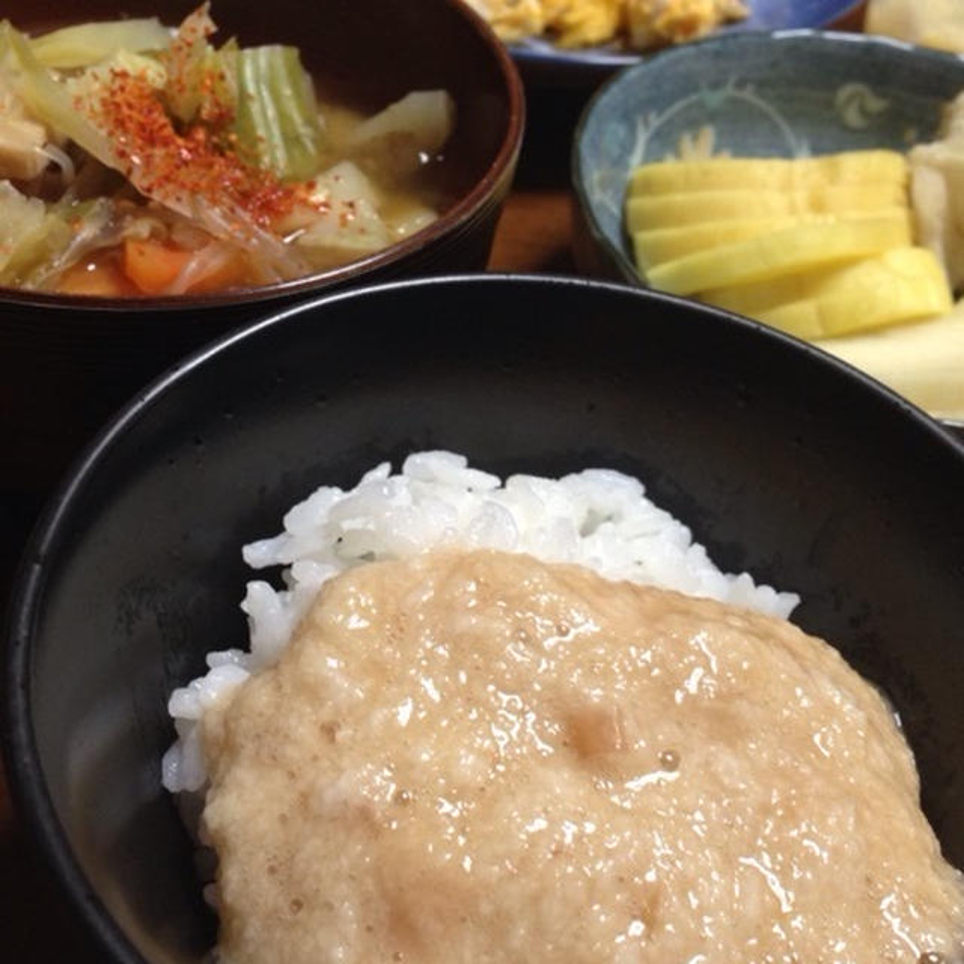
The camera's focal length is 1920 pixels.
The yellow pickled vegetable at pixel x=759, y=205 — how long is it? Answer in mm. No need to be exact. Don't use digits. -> fifty-three millimetres
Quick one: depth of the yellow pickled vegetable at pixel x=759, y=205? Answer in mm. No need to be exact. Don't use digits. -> three hundred sixty-four millimetres
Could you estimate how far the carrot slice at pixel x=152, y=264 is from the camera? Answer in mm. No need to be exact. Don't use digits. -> three hundred seventeen millimetres
